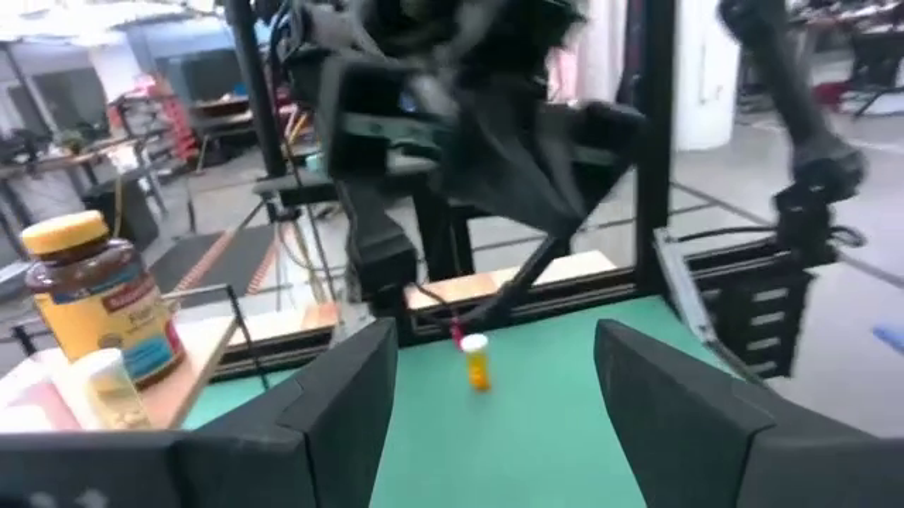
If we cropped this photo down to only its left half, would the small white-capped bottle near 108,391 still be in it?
yes
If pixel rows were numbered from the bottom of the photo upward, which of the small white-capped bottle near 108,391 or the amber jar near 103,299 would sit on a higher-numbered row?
the amber jar
